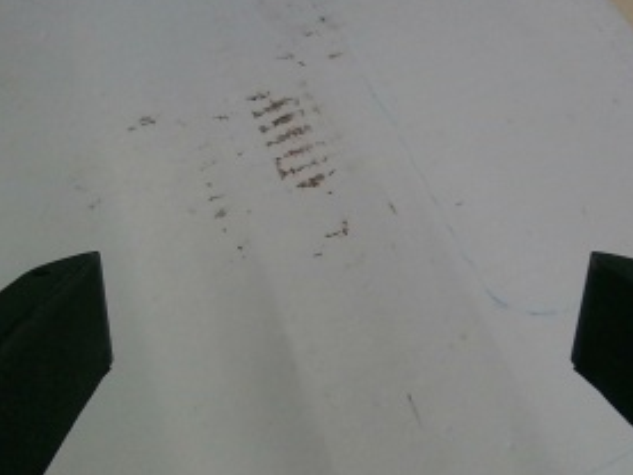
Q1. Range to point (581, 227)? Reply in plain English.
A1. It's about 11.5 in away.

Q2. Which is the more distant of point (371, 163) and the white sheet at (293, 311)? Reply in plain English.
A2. That would be point (371, 163).

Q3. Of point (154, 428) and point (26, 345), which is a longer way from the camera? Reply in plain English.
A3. The farther one is point (154, 428).

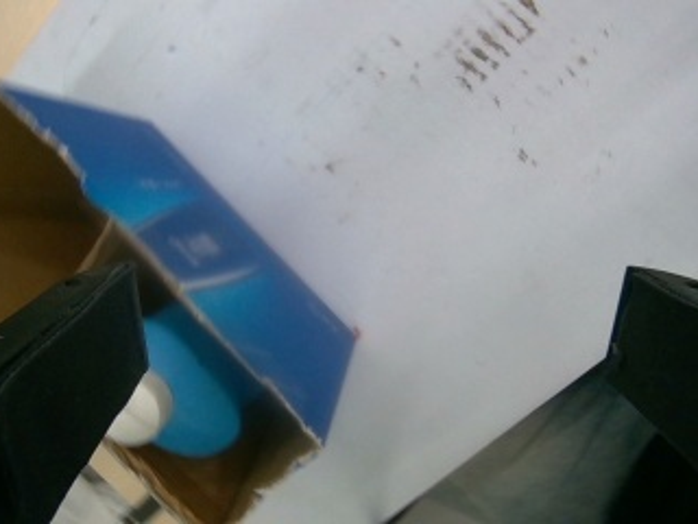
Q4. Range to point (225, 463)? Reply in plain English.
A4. It's about 11.6 in away.

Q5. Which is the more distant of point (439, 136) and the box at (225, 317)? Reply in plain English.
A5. That would be point (439, 136).

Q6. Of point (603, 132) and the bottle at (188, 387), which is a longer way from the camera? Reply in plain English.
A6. The farther one is point (603, 132).

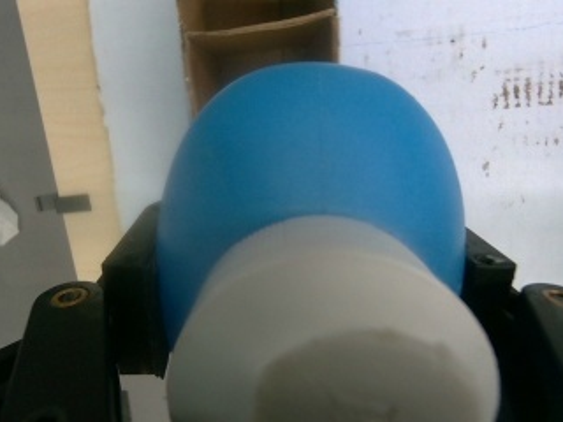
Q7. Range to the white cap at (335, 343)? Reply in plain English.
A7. It's about 2.2 in away.

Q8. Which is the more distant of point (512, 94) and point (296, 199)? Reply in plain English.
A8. That would be point (512, 94).

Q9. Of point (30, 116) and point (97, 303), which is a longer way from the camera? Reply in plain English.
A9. The farther one is point (30, 116).

